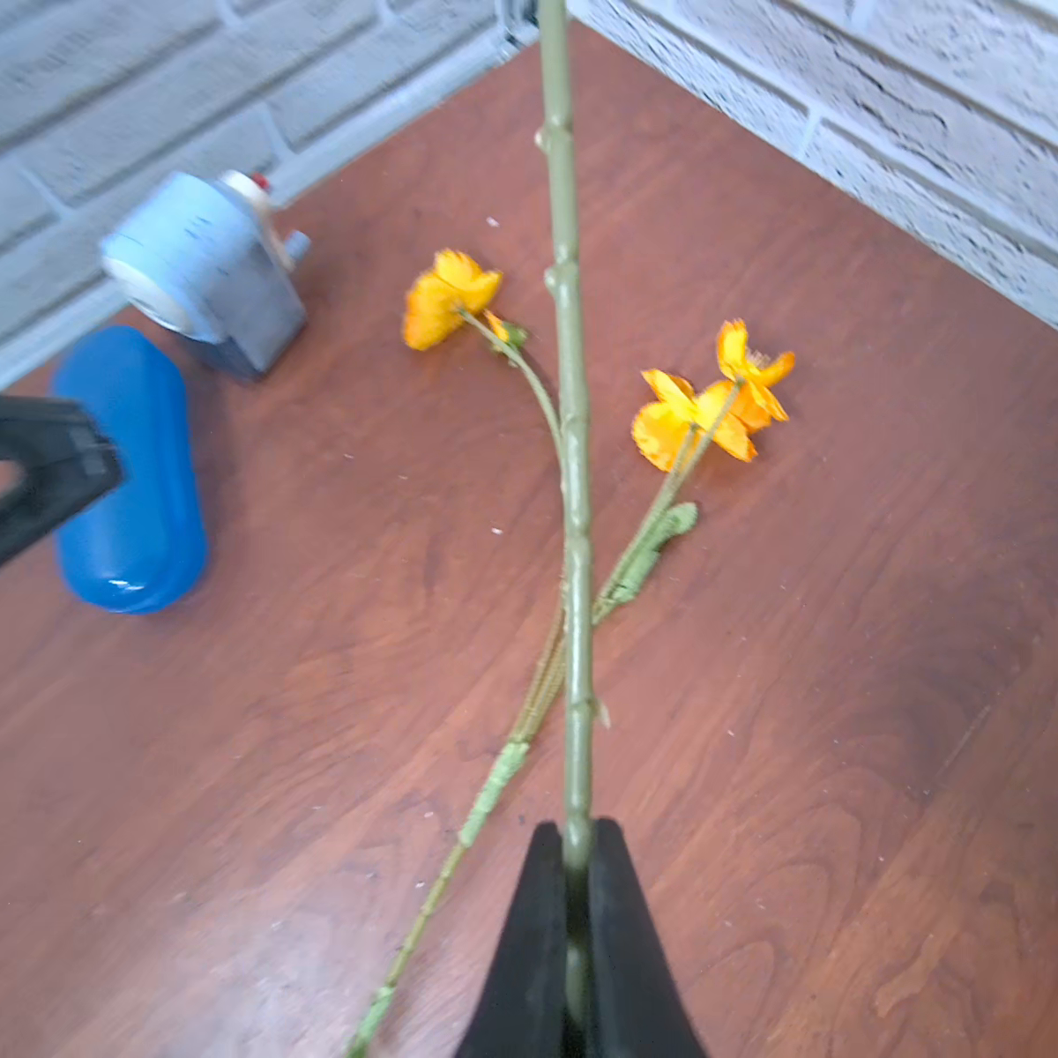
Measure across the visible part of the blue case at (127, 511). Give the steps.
Actual size ≈ 15.8 cm
Endpoints: (102, 330), (141, 612)
Size in pixels = sqrt((141 - 102)^2 + (612 - 330)^2) = 285 px
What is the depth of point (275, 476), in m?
0.343
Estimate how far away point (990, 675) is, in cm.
29.0
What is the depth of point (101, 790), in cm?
28.4
